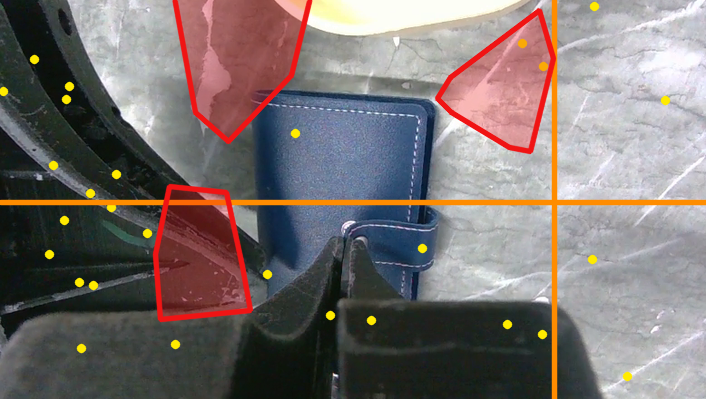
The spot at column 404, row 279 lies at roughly 6.6 inches from the camera.
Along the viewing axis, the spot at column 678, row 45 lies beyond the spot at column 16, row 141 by 1.2 inches.
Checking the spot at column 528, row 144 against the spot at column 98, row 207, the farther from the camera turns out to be the spot at column 528, row 144.
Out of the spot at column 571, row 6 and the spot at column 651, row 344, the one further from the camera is the spot at column 651, row 344.
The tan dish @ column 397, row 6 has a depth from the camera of 5.6 inches.
